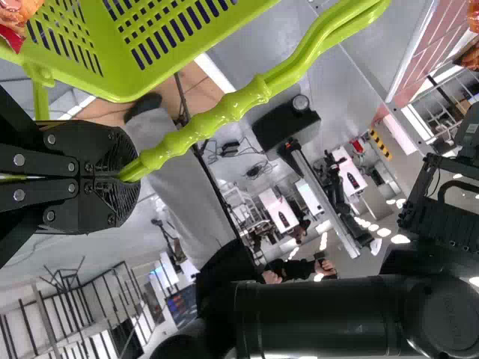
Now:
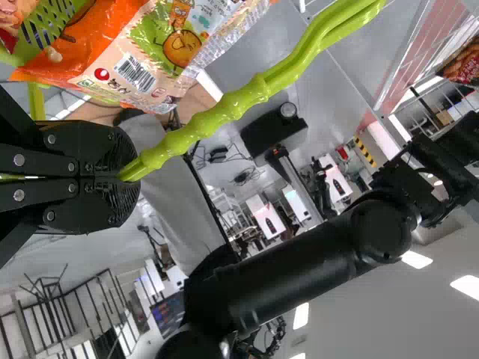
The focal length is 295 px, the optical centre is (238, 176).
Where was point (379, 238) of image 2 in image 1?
moved
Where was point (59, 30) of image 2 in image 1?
moved
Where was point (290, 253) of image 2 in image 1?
moved
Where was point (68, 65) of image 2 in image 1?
moved
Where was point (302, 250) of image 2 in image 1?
moved
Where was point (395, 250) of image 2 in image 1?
moved
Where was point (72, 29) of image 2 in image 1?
moved
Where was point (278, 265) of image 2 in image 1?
moved
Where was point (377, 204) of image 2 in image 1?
moved
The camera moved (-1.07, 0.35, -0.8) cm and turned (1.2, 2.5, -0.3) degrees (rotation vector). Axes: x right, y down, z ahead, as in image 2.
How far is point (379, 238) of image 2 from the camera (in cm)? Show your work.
Same point in image 1: it moved, so can't triangulate
Estimated depth ≈ 33.7 cm
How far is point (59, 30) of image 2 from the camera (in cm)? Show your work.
Same point in image 1: it moved, so can't triangulate
Estimated depth ≈ 25.7 cm
